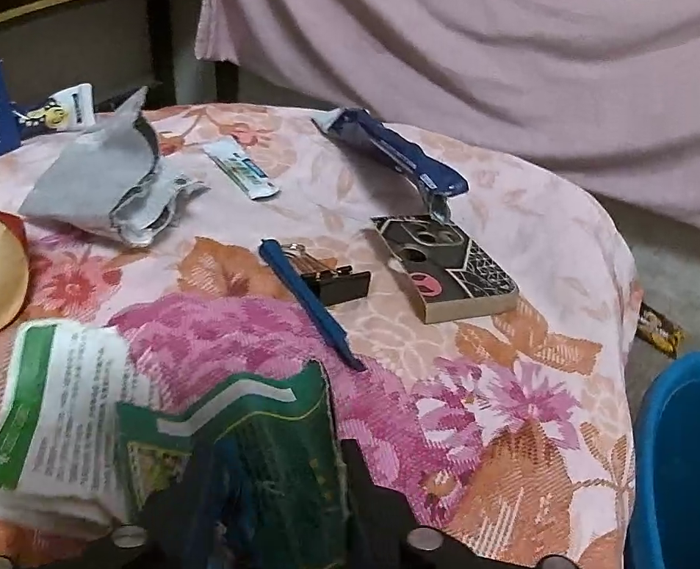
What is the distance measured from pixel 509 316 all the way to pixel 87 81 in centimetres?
142.3

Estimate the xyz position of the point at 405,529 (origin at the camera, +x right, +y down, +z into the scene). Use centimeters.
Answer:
(1.2, 4.6, 7.7)

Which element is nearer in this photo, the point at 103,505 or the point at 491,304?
the point at 103,505

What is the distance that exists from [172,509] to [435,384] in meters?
0.097

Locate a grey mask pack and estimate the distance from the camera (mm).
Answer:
[106, 185], 166 mm

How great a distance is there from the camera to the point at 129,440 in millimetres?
101

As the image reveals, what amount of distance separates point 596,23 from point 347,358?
96.4 centimetres

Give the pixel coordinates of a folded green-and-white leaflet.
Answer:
[62,412]

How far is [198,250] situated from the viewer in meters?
0.187

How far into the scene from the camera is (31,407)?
3.86 inches

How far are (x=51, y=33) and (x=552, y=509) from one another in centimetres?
143.3

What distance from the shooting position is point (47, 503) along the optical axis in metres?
0.078

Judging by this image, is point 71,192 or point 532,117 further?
point 532,117

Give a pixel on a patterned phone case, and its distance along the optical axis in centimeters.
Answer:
(444, 266), 19.3 centimeters

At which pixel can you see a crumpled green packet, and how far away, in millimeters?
(267, 435), 108 millimeters

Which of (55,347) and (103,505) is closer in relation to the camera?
(103,505)

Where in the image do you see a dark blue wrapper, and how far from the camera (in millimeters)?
(392, 156), 238 millimeters

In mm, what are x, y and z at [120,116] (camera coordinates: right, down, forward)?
(-99, -79, 175)

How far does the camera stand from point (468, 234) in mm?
239

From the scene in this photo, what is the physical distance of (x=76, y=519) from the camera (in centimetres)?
8.1

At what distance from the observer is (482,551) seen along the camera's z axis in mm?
105

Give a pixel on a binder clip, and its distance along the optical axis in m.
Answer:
(344,287), 0.175 m

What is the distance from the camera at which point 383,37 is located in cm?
91.6
